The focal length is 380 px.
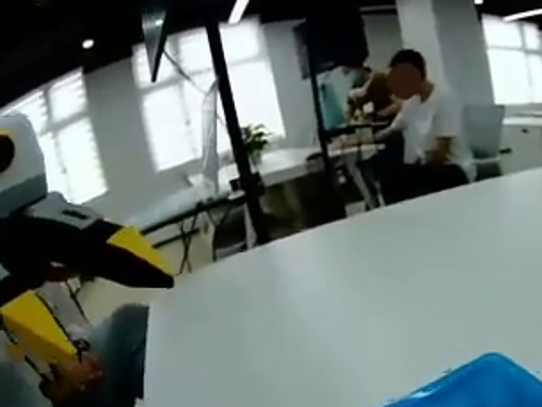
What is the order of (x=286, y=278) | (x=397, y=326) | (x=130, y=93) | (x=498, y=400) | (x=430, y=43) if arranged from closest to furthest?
(x=498, y=400)
(x=397, y=326)
(x=286, y=278)
(x=430, y=43)
(x=130, y=93)

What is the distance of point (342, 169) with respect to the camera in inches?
89.32

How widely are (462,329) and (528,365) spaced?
8.3cm

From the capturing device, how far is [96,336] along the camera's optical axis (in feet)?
2.88

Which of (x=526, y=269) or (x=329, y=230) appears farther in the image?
(x=329, y=230)

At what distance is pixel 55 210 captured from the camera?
21.8 cm

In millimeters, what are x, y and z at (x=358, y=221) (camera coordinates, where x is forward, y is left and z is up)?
(751, -176, -35)

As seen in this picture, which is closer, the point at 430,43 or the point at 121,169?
the point at 430,43

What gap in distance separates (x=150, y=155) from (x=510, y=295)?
4226mm

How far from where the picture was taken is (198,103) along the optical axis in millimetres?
4197

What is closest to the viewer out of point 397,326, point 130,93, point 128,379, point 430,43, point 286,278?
point 397,326

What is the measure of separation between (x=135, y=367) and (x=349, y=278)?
67.6 cm

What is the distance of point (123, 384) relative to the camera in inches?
32.97

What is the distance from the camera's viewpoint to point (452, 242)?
1.708ft

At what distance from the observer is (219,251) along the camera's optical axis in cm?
227.6

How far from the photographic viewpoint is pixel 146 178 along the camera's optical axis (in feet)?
13.73

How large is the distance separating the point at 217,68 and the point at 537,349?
0.85 m

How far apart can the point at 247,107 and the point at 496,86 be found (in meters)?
3.24

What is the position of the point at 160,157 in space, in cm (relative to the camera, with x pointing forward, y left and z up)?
(418.8, 127.5, 56.1)

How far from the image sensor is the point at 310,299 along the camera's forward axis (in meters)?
0.46

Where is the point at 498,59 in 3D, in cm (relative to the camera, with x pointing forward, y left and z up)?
(422.2, -288.5, 216.1)

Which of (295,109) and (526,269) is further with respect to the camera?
(295,109)

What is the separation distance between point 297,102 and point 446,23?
191.0cm
